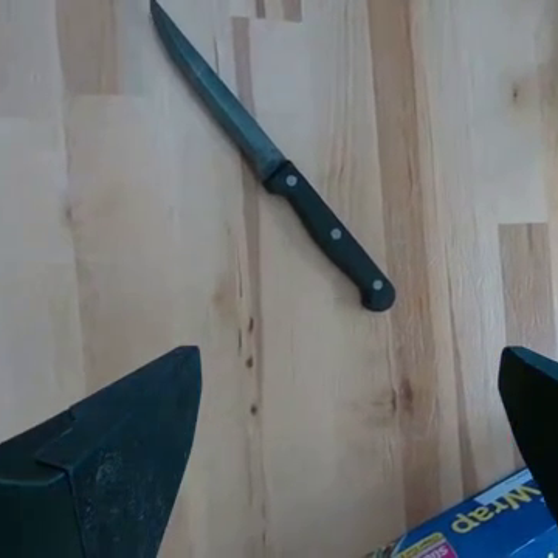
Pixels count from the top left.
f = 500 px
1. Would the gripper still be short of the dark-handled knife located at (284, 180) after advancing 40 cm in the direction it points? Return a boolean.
False
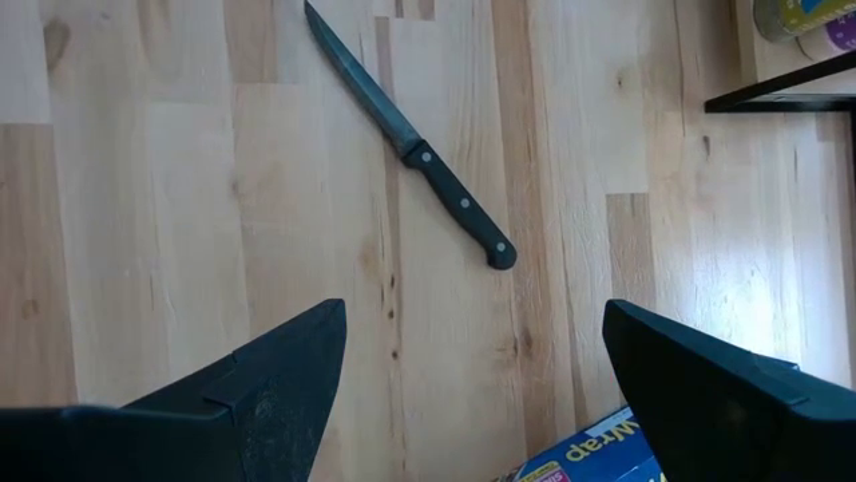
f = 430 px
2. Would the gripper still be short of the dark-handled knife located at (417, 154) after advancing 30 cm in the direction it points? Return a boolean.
False
